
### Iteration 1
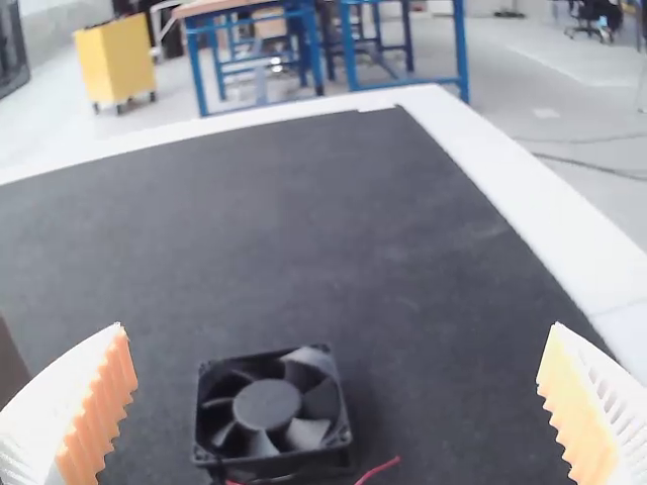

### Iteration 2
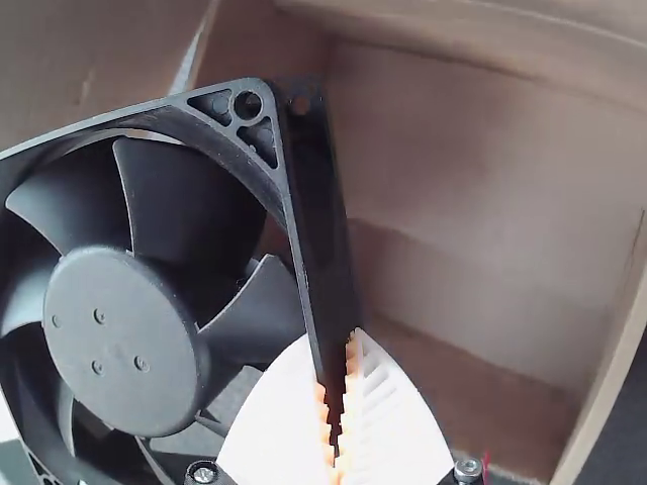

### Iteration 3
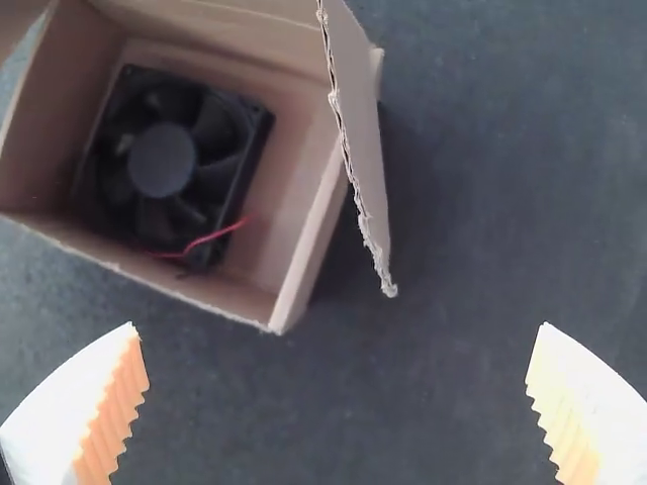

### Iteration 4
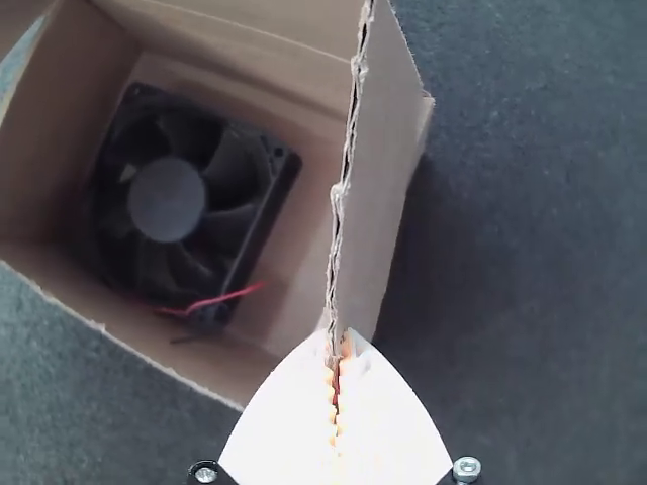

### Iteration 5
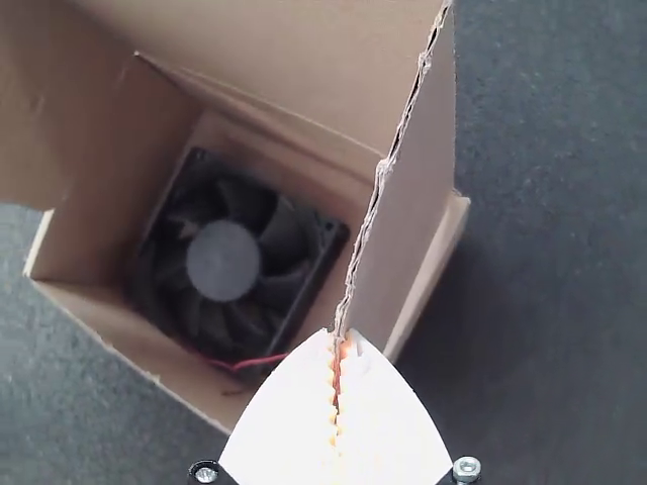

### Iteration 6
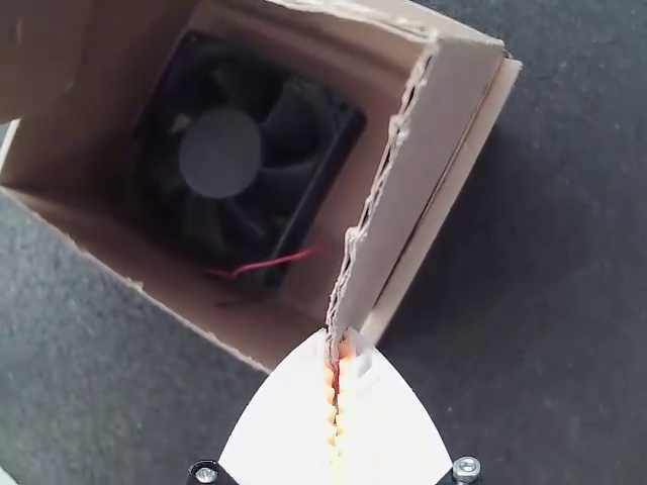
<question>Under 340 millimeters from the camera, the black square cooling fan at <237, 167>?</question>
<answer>yes</answer>
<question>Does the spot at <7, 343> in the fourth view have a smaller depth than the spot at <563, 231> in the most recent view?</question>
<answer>no</answer>
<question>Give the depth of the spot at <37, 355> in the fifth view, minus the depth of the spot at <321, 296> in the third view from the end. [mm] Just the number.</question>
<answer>62</answer>
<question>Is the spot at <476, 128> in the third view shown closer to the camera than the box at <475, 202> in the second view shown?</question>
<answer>no</answer>
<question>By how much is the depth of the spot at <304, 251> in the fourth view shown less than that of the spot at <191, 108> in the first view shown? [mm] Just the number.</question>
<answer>3707</answer>
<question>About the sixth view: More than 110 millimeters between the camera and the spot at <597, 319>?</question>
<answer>yes</answer>
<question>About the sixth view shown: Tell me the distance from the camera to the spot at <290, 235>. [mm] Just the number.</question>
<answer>251</answer>
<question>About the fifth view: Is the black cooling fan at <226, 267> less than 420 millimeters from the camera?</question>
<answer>yes</answer>
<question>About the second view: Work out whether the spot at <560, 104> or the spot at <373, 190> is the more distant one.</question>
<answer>spot at <373, 190></answer>
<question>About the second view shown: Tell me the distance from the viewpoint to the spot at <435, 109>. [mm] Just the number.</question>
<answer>242</answer>
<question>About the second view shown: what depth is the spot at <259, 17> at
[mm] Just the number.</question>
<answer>209</answer>
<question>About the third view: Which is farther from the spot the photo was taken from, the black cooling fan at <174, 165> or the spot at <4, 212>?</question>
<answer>black cooling fan at <174, 165></answer>
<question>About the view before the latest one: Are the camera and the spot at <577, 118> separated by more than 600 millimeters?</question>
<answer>no</answer>
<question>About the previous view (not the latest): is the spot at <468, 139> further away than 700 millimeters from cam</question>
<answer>no</answer>
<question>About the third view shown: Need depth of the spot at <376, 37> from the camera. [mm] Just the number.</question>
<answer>306</answer>
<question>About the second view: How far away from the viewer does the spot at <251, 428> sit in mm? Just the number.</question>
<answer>112</answer>
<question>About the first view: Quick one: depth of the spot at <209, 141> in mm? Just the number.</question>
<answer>893</answer>
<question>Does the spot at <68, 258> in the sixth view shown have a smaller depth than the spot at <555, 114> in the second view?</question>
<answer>no</answer>
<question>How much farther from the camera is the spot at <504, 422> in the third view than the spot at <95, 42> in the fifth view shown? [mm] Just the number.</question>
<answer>96</answer>
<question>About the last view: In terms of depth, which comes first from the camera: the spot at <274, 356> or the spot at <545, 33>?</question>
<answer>spot at <274, 356></answer>
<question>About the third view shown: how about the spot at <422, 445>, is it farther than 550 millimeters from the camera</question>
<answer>no</answer>
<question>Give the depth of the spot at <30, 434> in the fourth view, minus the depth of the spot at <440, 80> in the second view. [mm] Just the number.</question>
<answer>54</answer>
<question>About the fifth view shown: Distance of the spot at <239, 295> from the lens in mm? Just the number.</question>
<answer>291</answer>
